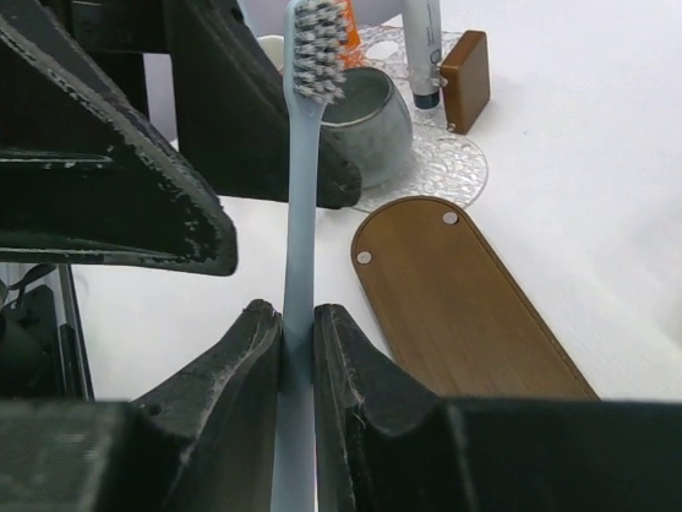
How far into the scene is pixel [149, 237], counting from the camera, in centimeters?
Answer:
11.7
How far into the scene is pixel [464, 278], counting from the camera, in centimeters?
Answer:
39.4
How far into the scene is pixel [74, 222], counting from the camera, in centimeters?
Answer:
12.3
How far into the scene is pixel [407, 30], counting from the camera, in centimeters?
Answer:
47.5
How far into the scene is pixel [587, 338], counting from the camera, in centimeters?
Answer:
37.2
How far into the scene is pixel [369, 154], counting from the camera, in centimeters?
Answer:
45.6
